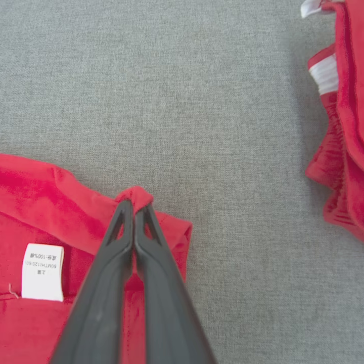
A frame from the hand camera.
Question: So which is further, the surface at x=234, y=63 or the surface at x=195, y=217? Return JSON.
Answer: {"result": "surface at x=234, y=63"}

Question: Tell me which of the surface at x=89, y=256 and the surface at x=197, y=79 sits nearer to the lens. Return JSON.
Answer: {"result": "surface at x=89, y=256"}

Question: In three-dimensional space, how far apart are the surface at x=283, y=87 and the surface at x=195, y=217, in cm? No need to be exact. Return JSON.
Answer: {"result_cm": 10}

